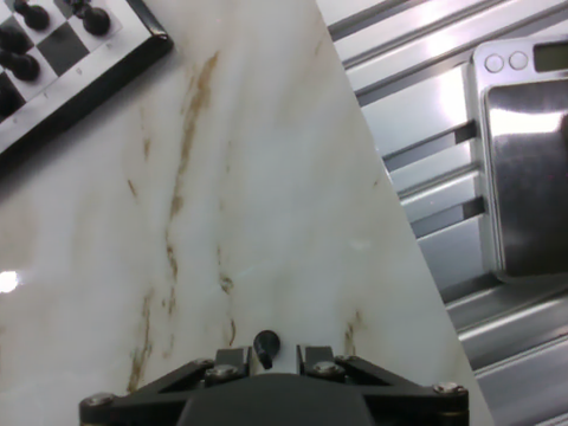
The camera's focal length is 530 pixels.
**Question:** In the actual world, the spot at (404, 348) is how far from the spot at (410, 170)?
A) 0.046 m
B) 0.098 m
C) 0.067 m
D) 0.142 m
**Answer:** B

**Question:** Estimate the distance that separates the spot at (198, 298) and the spot at (272, 349).
A) 0.024 m
B) 0.051 m
**Answer:** B

**Question:** Please compute the straight-line distance between the spot at (298, 298) and the spot at (24, 195).
A) 0.170 m
B) 0.098 m
**Answer:** A

**Question:** Is the gap between the camera and the spot at (507, 71) smaller than 0.4 m?
A) No
B) Yes
**Answer:** B

